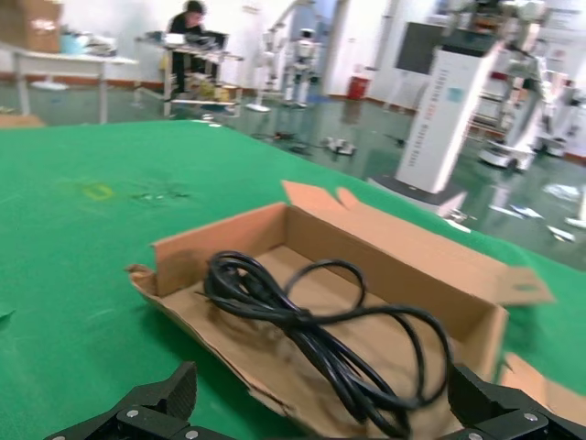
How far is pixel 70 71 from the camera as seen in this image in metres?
4.376

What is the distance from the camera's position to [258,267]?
0.320 m

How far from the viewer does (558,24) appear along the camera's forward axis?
5312 mm

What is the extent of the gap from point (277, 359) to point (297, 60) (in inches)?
241.10

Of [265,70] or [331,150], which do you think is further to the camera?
[265,70]

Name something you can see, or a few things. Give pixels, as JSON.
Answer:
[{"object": "deposited cord", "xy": [320, 335]}]

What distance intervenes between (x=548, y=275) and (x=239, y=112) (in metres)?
4.902

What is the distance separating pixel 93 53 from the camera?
2.535 meters

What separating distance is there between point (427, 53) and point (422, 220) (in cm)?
668.7

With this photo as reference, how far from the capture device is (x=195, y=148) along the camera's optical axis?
2.341 ft

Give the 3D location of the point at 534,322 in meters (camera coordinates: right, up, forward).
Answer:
(0.266, -0.111, 0.395)

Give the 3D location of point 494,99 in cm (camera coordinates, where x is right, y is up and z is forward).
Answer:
(276.3, 169.6, 491.2)

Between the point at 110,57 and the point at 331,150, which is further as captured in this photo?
the point at 331,150

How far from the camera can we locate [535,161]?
5.668 meters

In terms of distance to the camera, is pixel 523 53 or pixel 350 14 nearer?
pixel 523 53

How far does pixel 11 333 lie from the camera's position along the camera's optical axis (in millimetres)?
250

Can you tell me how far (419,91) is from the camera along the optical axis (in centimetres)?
645.4

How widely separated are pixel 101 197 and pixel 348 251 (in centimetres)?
32.3
